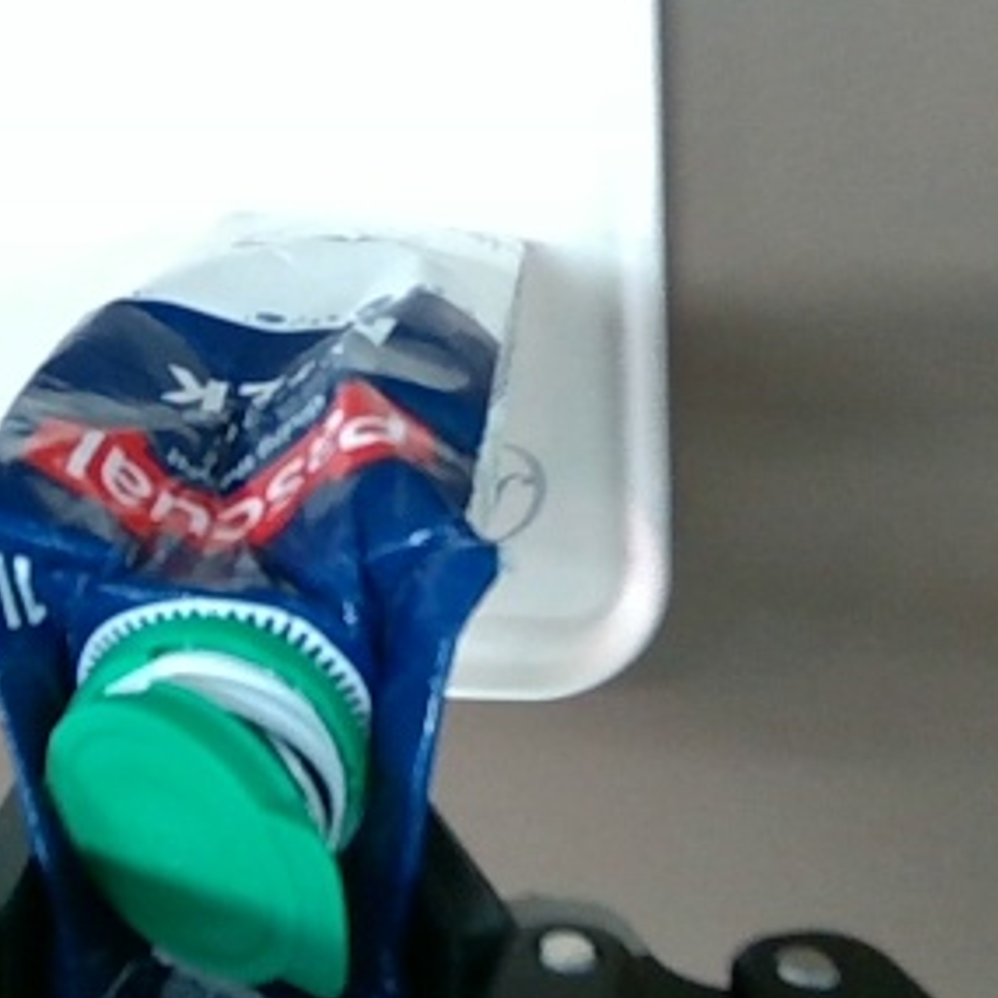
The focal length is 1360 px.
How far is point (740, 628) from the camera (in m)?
0.33
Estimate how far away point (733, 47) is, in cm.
30.6
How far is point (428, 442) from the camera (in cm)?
15.1
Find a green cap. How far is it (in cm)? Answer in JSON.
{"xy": [194, 831], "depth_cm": 12.8}
